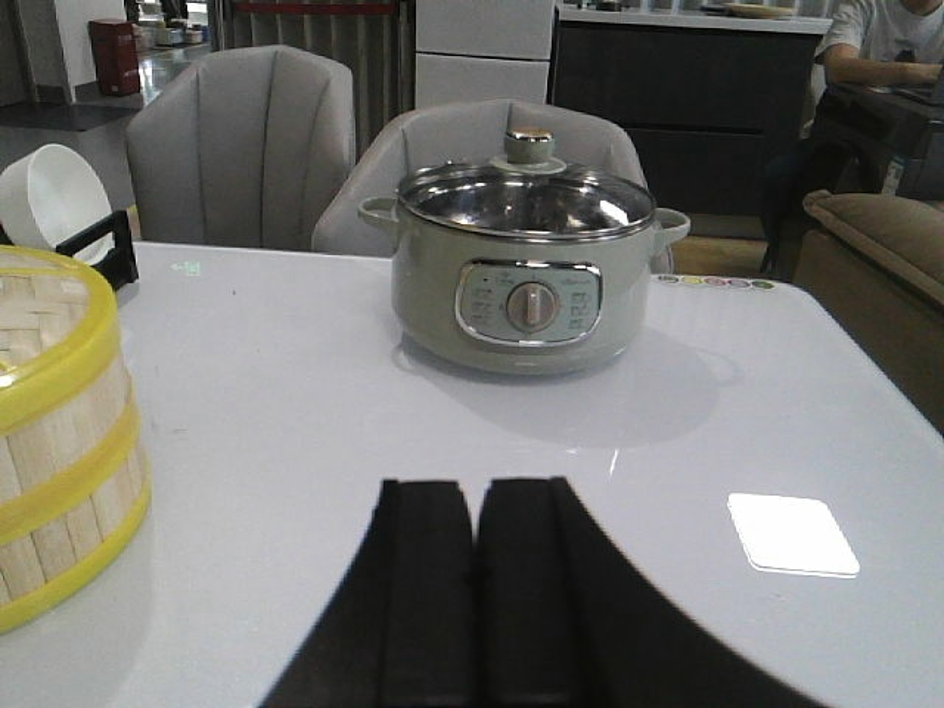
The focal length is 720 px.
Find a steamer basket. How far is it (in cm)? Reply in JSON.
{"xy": [74, 463], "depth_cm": 39.5}
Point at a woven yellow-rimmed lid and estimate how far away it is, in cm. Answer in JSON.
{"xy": [61, 335], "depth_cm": 39.1}
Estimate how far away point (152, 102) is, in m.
1.423
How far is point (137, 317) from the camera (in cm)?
72.9
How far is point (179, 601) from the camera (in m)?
0.413
